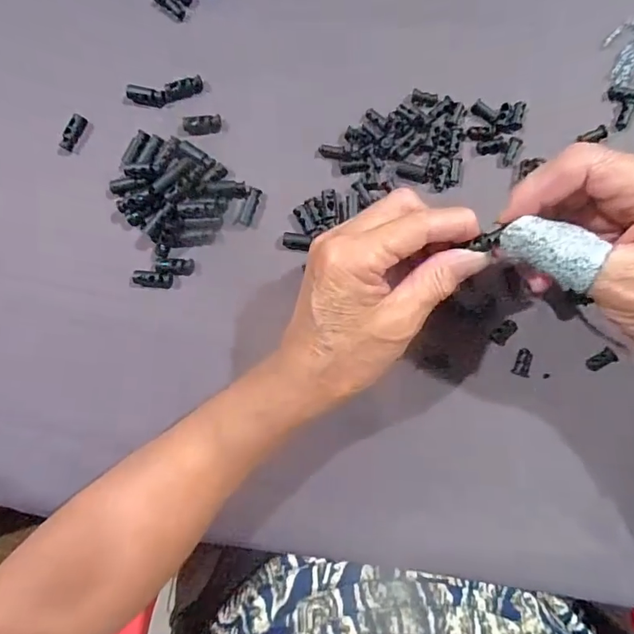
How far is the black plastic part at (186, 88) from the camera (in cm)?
30.7
